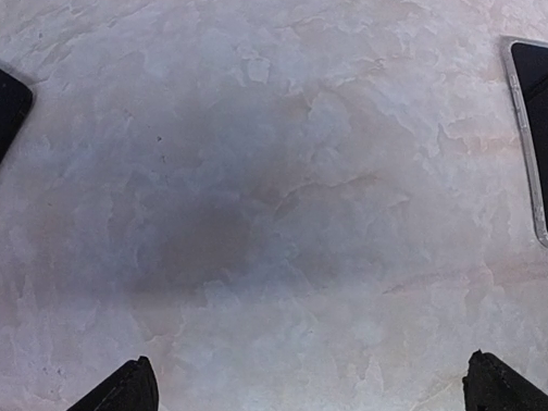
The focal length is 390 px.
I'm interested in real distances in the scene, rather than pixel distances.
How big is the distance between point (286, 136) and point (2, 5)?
10.26 inches

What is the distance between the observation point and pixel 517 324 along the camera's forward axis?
0.645 ft

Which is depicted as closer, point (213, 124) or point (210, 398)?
point (210, 398)

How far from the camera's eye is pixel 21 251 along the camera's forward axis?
0.651ft

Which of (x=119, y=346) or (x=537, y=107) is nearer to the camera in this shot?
(x=119, y=346)

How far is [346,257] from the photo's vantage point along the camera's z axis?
203mm

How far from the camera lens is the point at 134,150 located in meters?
0.21

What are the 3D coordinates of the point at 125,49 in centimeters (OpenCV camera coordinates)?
(-9.7, -9.9, 22.1)

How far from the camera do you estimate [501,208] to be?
0.686ft

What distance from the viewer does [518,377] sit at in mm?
71

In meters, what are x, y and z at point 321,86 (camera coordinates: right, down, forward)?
(0.028, -0.071, 0.219)

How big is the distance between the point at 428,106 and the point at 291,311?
0.484 feet

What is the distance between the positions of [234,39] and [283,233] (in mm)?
123

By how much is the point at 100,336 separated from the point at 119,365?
0.02 m

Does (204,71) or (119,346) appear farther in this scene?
(204,71)

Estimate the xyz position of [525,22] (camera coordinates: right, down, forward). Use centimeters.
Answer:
(20.0, -14.7, 23.7)

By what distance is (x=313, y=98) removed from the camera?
218mm

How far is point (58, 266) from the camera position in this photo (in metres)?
0.20

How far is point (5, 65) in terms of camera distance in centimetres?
21.9

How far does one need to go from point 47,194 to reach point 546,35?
38.2cm

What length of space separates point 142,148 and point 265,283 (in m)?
0.10
